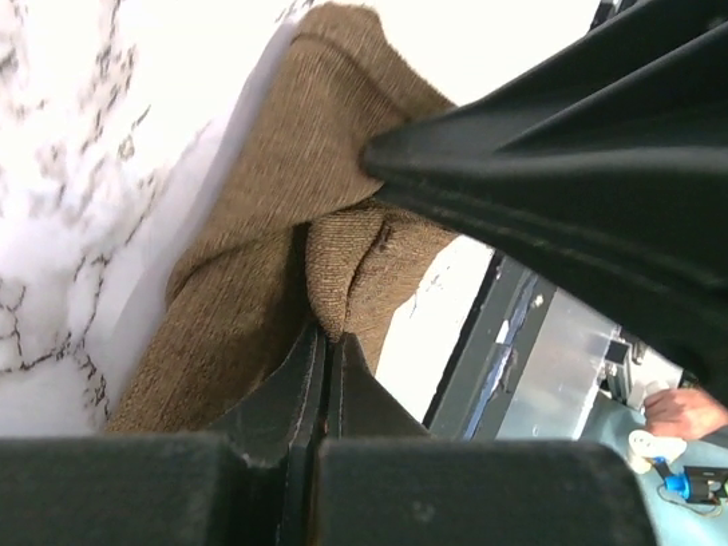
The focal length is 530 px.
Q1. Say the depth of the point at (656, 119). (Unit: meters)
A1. About 0.092 meters.

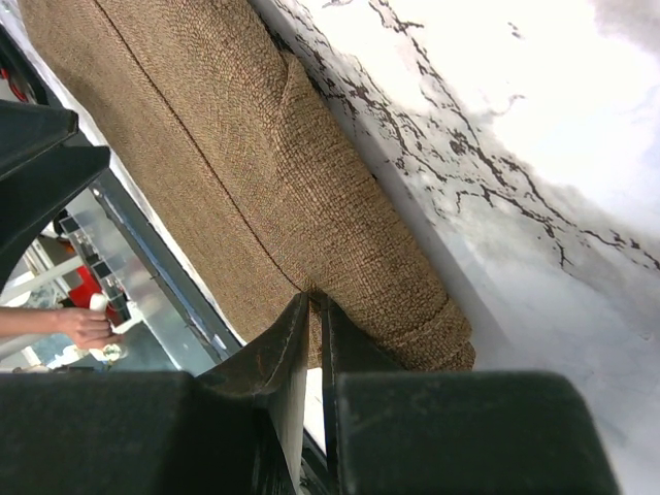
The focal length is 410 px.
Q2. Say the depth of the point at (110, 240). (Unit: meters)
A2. About 0.570 meters.

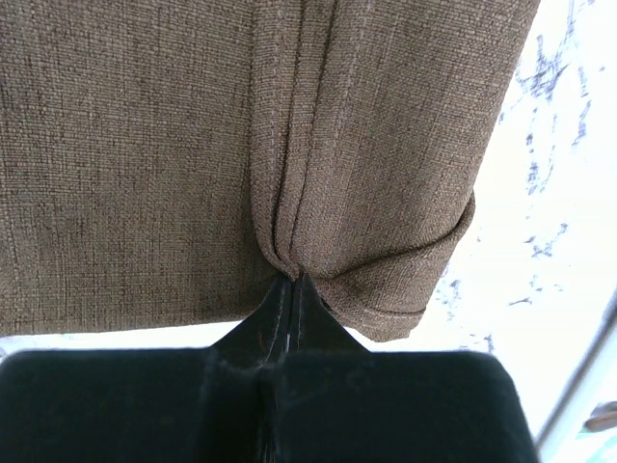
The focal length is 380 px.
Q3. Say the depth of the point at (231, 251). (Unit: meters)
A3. About 0.135 meters.

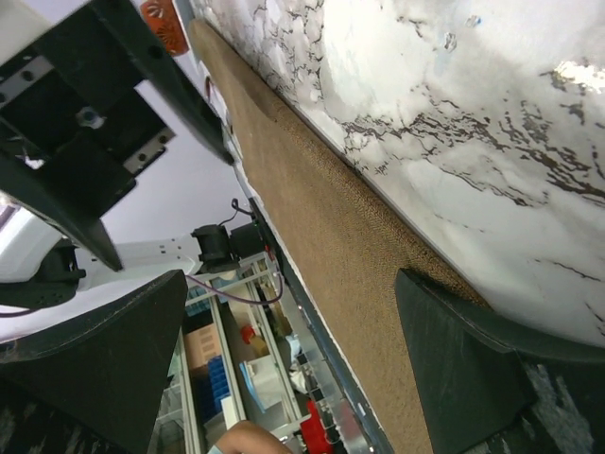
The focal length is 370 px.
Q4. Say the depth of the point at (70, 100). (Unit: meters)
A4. About 0.240 meters.

